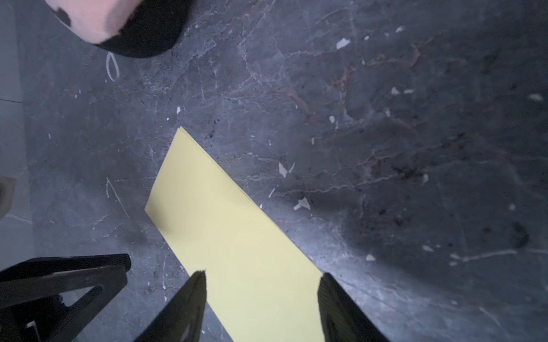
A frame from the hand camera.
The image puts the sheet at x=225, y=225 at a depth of 15.6 centimeters.
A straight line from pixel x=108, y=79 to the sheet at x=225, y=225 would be 21.9 centimeters long.
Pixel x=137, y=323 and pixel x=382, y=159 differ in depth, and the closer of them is pixel x=382, y=159.
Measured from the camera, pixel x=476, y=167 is 8.5 centimeters away.
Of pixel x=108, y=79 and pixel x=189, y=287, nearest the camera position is pixel x=189, y=287.
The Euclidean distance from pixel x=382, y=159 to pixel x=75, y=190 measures 40.3 centimeters.
